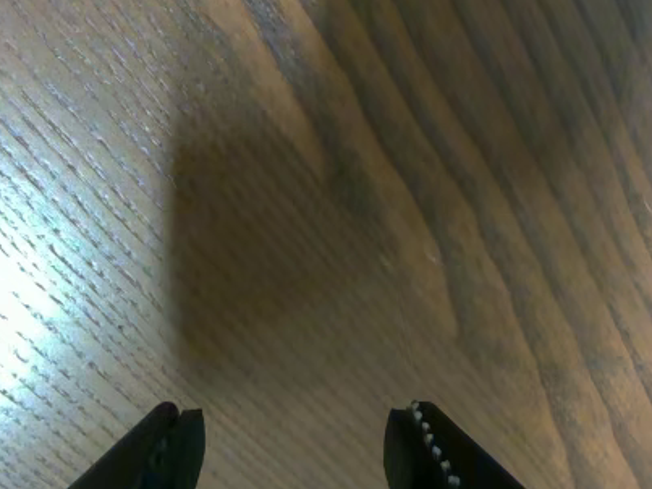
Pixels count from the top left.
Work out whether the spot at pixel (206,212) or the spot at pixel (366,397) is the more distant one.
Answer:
Farther: the spot at pixel (366,397)
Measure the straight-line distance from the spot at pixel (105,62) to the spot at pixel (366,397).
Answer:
I get 0.107 meters.
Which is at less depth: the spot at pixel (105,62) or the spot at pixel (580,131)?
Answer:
Pretty sure it's the spot at pixel (105,62).
